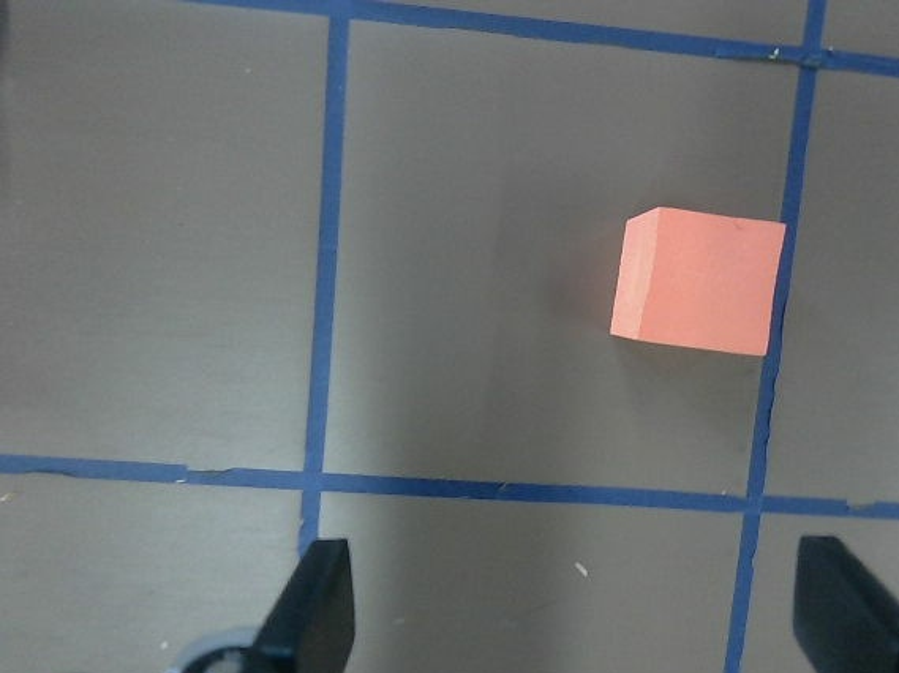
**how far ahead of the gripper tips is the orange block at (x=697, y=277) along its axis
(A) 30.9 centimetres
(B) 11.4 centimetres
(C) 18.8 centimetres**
C

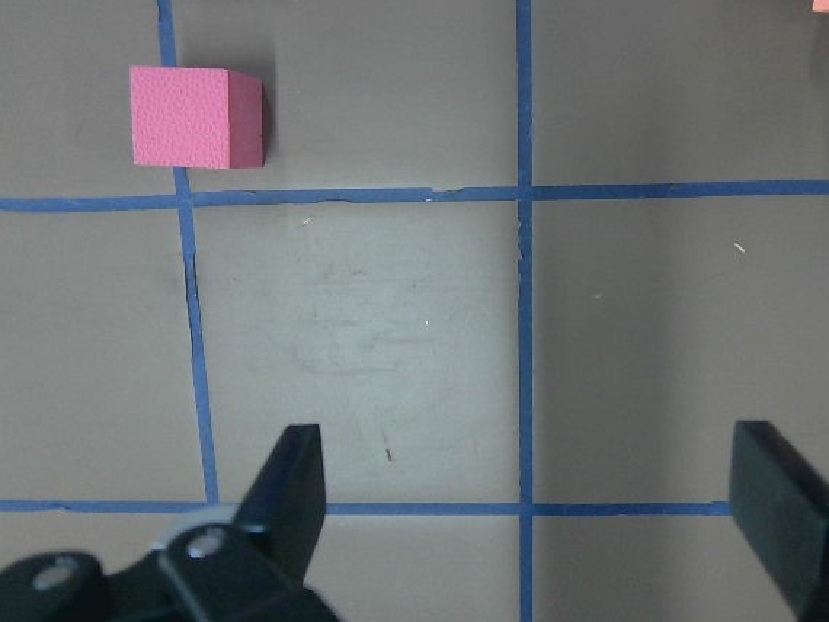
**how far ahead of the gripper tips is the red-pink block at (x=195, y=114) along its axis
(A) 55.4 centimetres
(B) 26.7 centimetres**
B

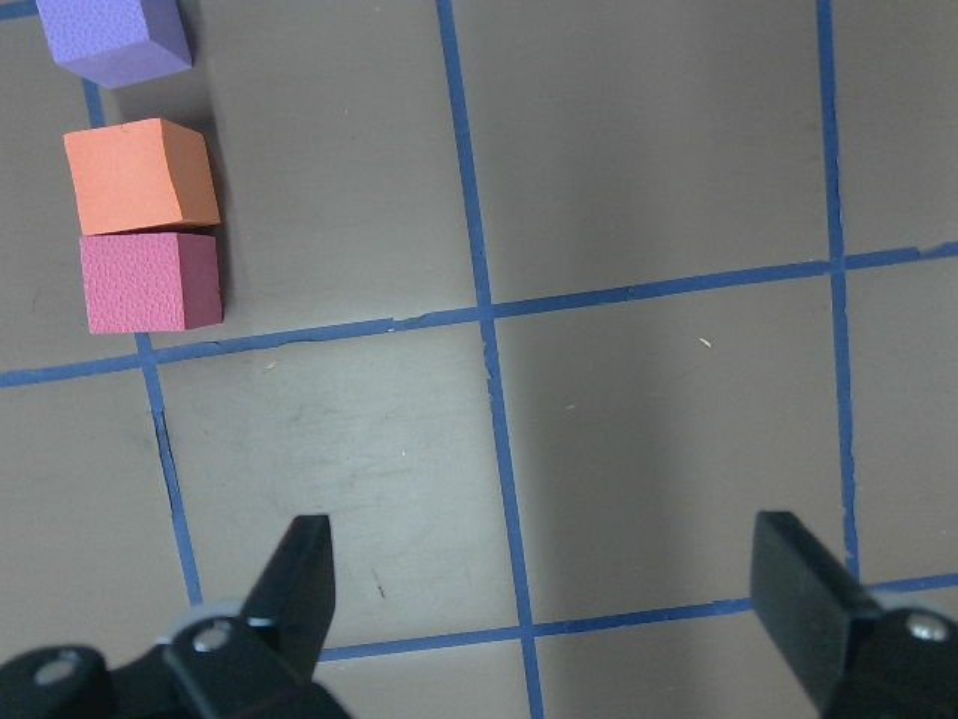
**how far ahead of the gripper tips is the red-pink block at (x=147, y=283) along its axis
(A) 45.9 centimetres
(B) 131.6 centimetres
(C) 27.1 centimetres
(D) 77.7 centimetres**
C

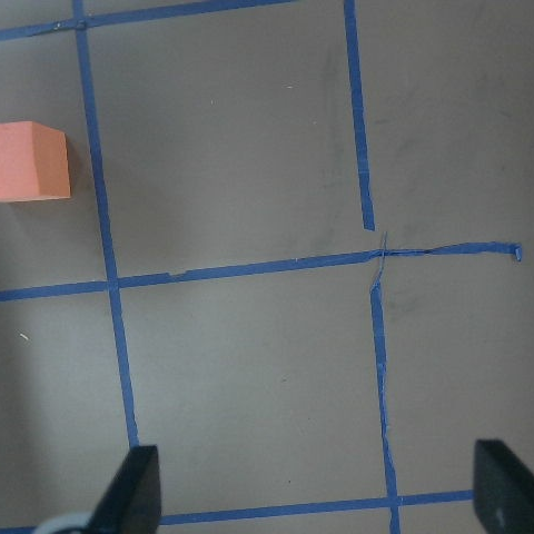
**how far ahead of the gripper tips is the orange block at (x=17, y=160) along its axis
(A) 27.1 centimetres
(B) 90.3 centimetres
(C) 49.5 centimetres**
A

